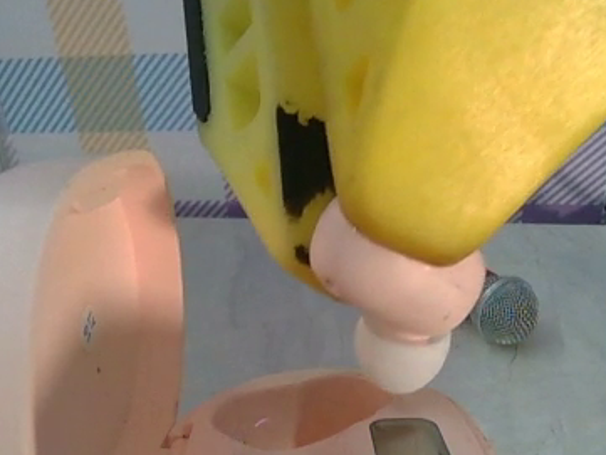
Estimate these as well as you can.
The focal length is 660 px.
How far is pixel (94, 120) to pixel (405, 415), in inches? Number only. 30.9
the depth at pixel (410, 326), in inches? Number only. 2.9
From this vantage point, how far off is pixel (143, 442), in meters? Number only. 0.086
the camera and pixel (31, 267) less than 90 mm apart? Yes
